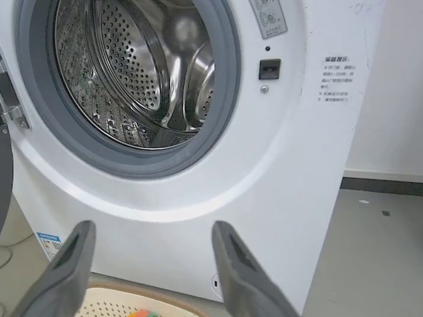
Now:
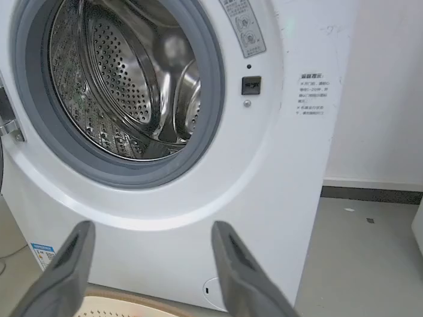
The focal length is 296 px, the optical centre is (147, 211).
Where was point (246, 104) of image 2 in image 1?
[263, 90]
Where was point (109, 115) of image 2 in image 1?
[116, 102]
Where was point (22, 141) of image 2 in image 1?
[27, 128]
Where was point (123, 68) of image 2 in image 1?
[131, 52]
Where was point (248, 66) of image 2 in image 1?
[267, 48]
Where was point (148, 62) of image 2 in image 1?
[157, 46]
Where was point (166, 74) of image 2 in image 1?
[176, 58]
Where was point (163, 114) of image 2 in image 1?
[173, 100]
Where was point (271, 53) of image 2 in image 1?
[292, 33]
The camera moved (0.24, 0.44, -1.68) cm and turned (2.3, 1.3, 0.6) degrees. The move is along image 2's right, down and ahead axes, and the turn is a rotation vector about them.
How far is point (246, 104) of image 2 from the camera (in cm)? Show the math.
Match in image 1: (263, 90)
Lens distortion: small
Corrected for the turn = (263, 90) rotated by (-2.3, -1.3, -0.6) degrees = (252, 103)
Parallax in x = 252 − 246 = 6 px, too small to triangulate
Estimated depth ≈ 37.7 cm
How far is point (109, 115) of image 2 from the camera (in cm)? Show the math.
Match in image 1: (116, 102)
Lens distortion: small
Corrected for the turn = (116, 102) rotated by (-2.3, -1.3, -0.6) degrees = (109, 115)
Parallax in x = 109 − 109 = 0 px, too small to triangulate
Estimated depth ≈ 82.5 cm
